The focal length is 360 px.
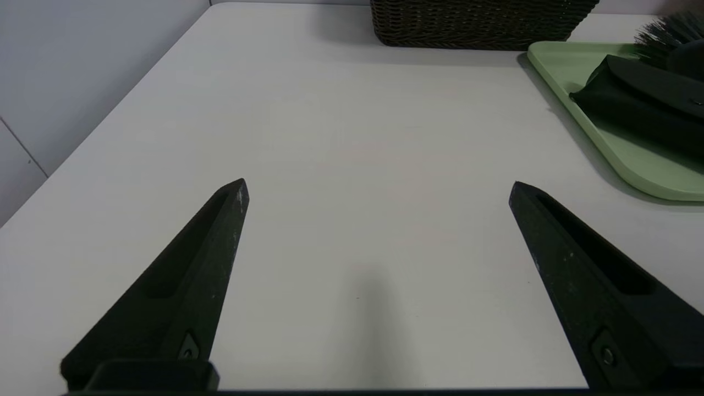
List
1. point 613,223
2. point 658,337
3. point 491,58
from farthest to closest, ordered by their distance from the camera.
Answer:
point 491,58
point 613,223
point 658,337

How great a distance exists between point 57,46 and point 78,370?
1.119 feet

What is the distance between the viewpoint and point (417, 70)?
0.391 meters

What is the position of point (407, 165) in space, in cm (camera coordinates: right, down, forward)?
(4.3, -2.7, 27.3)

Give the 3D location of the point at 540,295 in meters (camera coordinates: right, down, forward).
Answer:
(0.105, 0.052, 0.195)

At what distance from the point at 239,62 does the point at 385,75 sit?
0.543ft

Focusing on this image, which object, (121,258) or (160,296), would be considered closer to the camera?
(160,296)

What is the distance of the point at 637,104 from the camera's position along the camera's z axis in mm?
285

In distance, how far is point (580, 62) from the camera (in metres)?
0.407

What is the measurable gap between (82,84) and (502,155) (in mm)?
373

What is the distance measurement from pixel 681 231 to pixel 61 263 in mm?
386

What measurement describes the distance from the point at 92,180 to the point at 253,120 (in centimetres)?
13.1

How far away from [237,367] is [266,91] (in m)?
0.266

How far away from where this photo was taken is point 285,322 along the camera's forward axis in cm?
18.3

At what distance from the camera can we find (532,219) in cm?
11.0

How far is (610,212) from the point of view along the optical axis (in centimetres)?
24.0

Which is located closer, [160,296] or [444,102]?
[160,296]

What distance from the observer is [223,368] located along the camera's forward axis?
165 millimetres

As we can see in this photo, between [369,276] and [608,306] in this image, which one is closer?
[608,306]

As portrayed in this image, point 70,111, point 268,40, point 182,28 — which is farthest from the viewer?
point 182,28

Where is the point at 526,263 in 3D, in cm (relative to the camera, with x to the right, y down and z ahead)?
(10.4, 3.8, 20.9)

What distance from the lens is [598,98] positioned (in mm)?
302

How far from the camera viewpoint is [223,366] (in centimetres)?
16.6
